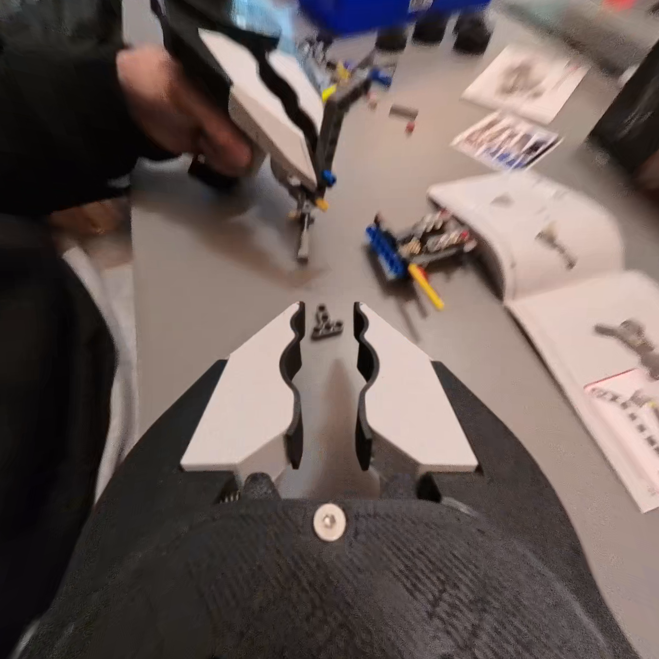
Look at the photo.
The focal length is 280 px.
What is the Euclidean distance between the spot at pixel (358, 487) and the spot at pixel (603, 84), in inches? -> About 21.0in
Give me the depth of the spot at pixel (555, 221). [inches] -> About 8.4in
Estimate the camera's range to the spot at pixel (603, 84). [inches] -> About 13.3in
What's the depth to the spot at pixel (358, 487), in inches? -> About 6.1in
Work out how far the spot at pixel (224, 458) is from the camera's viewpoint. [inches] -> About 2.5in
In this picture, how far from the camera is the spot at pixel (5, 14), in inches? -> About 35.0in
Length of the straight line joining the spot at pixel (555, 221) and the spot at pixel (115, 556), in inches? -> About 11.6in
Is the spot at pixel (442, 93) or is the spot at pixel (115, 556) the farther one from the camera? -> The spot at pixel (442, 93)
